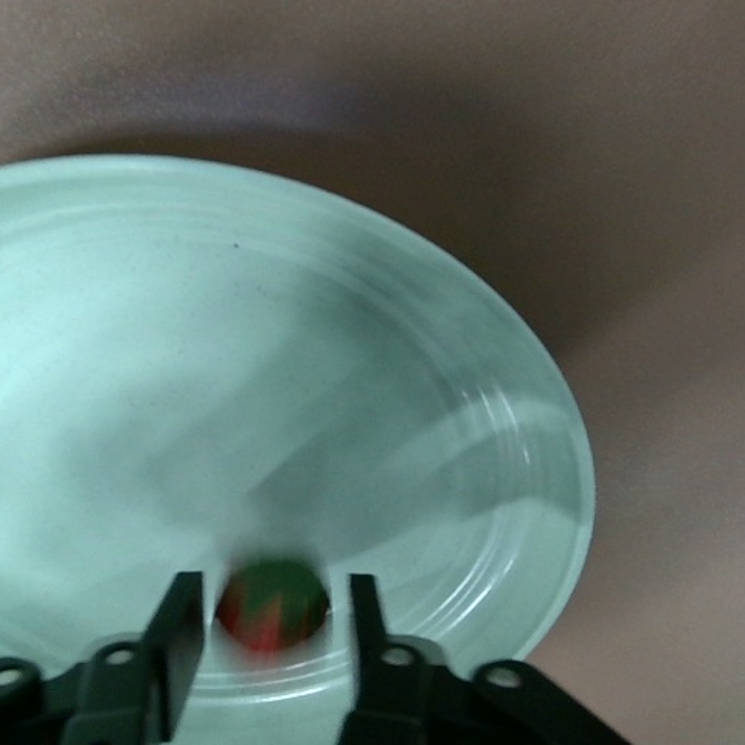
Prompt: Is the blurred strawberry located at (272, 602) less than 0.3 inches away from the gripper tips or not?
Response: No

